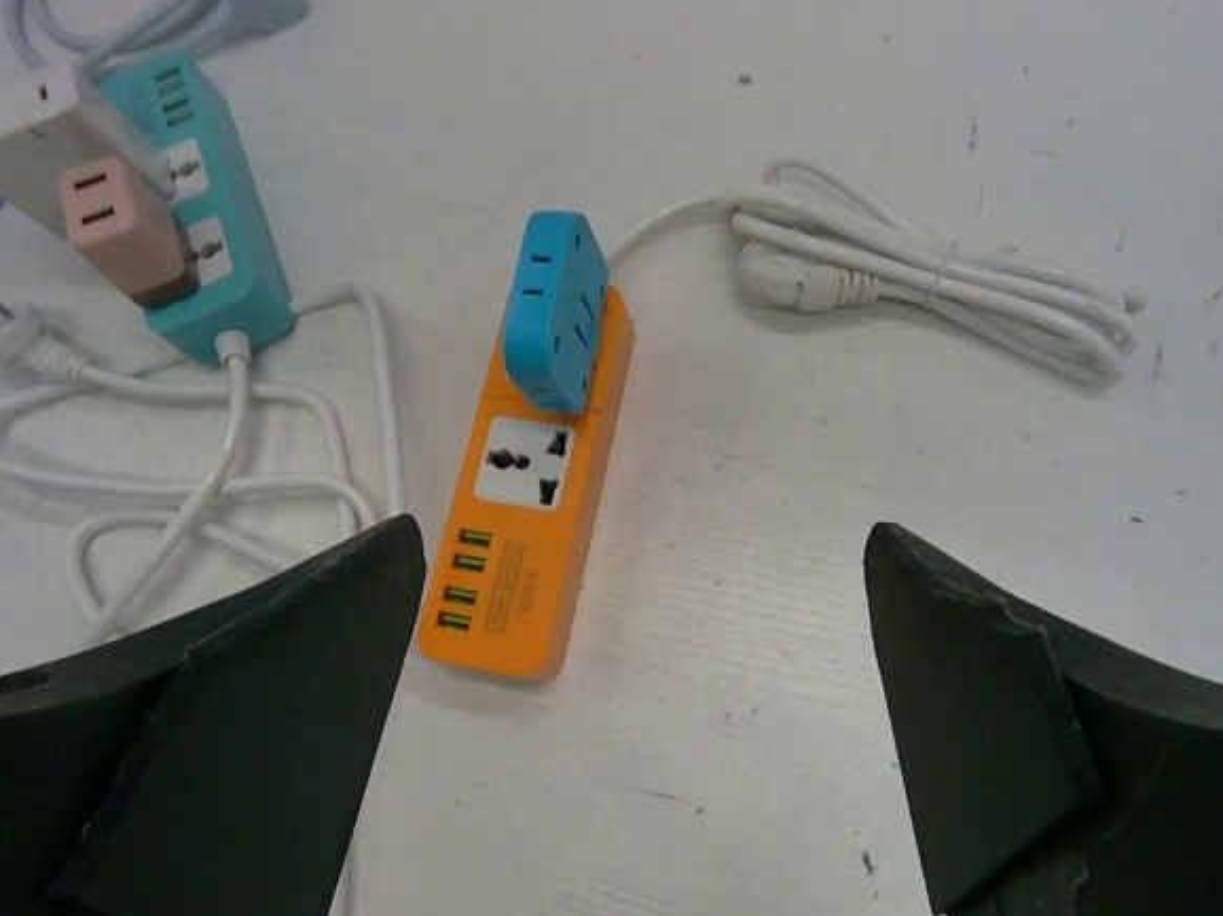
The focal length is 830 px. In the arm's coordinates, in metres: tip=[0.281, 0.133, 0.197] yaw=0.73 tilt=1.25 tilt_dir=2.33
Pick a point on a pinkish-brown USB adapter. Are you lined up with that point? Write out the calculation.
Pinkish-brown USB adapter: pixel (121, 227)
Where the gripper would land if lowered straight down: (702, 658)
Error right in the image ≈ -0.211 m
Error up in the image ≈ 0.146 m
Image right, in the arm's axes = (cos(yaw), sin(yaw)) = (cos(0.73), sin(0.73)) = (0.745, 0.667)
Image up, in the arm's axes = (-sin(yaw), cos(yaw)) = (-0.667, 0.745)
Move = error right × image right + error up × image up = -0.211 × (0.745, 0.667) + 0.146 × (-0.667, 0.745) = (-0.255, -0.032) m
New position = tip + move = (0.281, 0.133) + (-0.255, -0.032) = (0.026, 0.101) m
Distance to move = √((-0.255)² + (-0.032)²) = 0.257 m
Lined up (within 0.02 m)? 0.257 ≥ 0.02, so no
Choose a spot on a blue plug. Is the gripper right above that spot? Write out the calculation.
Blue plug: pixel (551, 337)
Where the gripper would land if lowered straight down: (702, 658)
Error right in the image ≈ -0.044 m
Error up in the image ≈ 0.093 m
Image right, in the arm's axes = (cos(yaw), sin(yaw)) = (cos(0.73), sin(0.73)) = (0.745, 0.667)
Image up, in the arm's axes = (-sin(yaw), cos(yaw)) = (-0.667, 0.745)
Move = error right × image right + error up × image up = -0.044 × (0.745, 0.667) + 0.093 × (-0.667, 0.745) = (-0.095, 0.040) m
New position = tip + move = (0.281, 0.133) + (-0.095, 0.040) = (0.186, 0.173) m
Distance to move = √((-0.095)² + 0.040²) = 0.103 m
Lined up (within 0.02 m)? 0.103 ≥ 0.02, so no
